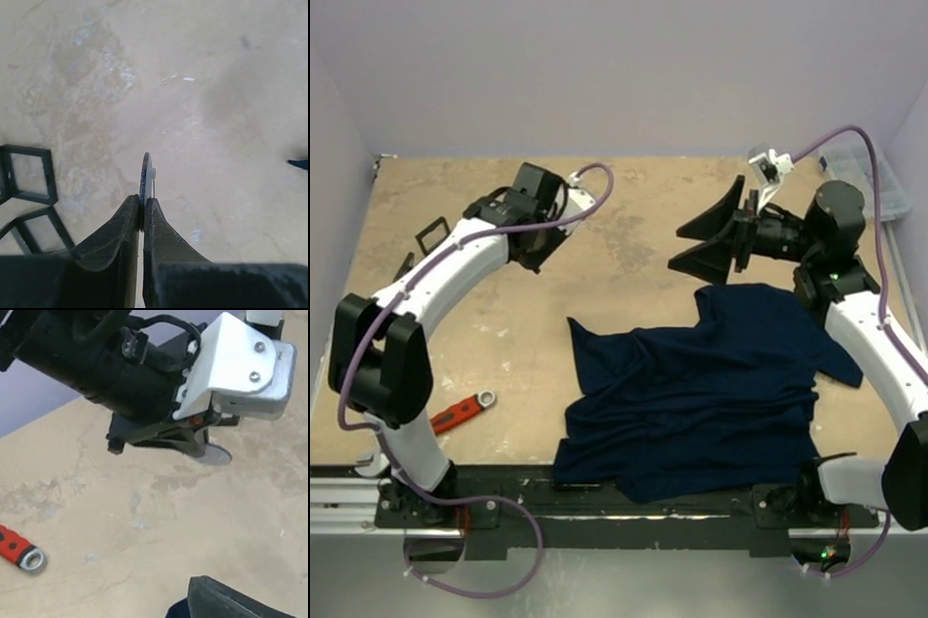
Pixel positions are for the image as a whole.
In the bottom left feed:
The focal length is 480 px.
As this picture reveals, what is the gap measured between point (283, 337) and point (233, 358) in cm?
50.2

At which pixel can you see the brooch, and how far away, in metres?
[212, 456], 0.458 metres

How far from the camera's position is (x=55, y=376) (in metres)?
0.318

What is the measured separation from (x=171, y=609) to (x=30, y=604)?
0.586 feet

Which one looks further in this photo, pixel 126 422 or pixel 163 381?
pixel 126 422

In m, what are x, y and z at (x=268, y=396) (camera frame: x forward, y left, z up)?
(0.290, -0.064, 0.038)

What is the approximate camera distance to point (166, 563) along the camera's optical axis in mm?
527

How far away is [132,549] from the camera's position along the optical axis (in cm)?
55.5

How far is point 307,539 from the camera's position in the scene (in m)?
0.503

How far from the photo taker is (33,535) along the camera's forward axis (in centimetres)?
61.6

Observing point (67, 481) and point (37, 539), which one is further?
point (67, 481)

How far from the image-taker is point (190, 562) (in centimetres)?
52.1

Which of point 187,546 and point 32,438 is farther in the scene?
point 32,438

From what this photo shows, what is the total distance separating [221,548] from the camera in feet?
1.714

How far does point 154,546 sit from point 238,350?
0.308 metres

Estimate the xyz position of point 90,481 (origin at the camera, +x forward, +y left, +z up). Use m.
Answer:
(0.659, 0.090, -0.024)

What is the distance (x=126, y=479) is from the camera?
64.0 cm

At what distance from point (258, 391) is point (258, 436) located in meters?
0.340
